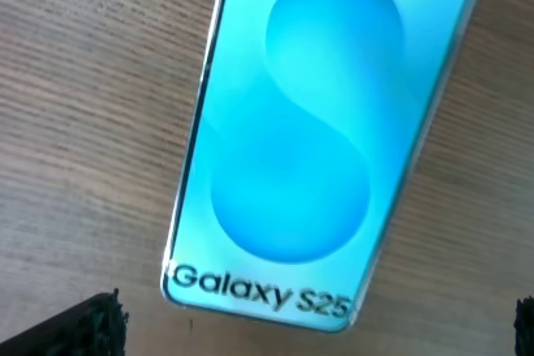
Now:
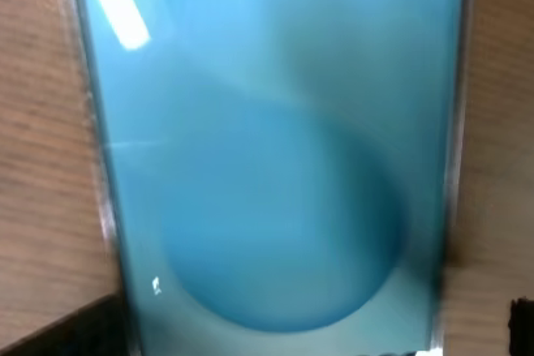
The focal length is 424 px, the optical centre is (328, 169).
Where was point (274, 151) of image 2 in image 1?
[314, 162]
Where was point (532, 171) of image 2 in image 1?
[484, 185]
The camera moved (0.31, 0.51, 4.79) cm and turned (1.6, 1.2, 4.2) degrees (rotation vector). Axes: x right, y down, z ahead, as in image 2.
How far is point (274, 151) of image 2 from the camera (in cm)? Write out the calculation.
Match in image 1: (314, 162)
Lens distortion: small
Without the rotation = (314, 162) rotated by (-1.6, -1.2, -4.2) degrees = (305, 175)
Parallax in x = 305 - 274 = 31 px
Pixels from centre = 305 - 328 = -23 px
Depth = (focal length · move right - pixels from centre · move ahead) / parallax = (424 · 0.31 - (-23) · 4.79) / 31 = (131.44 - (-110.17)) / 31 = 241.61 / 31 = 7.8 cm
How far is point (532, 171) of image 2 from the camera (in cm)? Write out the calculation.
Match in image 1: (484, 185)
Lens distortion: small
Without the rotation = (484, 185) rotated by (-1.6, -1.2, -4.2) degrees = (475, 186)
Parallax in x = 475 - 532 = -57 px
Pixels from centre = 475 - 328 = 147 px
Depth = (focal length · move right - pixels from centre · move ahead) / parallax = (424 · 0.31 - 147 · 4.79) / (-57) = (131.44 - 704.13) / (-57) = -572.69 / (-57) = 10.0 cm
